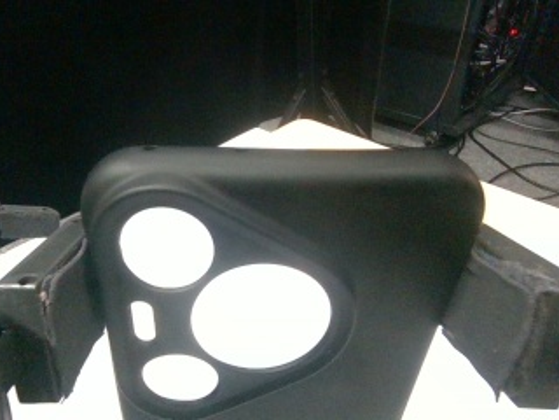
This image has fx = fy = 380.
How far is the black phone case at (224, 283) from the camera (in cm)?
7.8
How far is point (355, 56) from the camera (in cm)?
139.0
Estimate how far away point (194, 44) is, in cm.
124.1
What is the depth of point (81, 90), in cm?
105.1
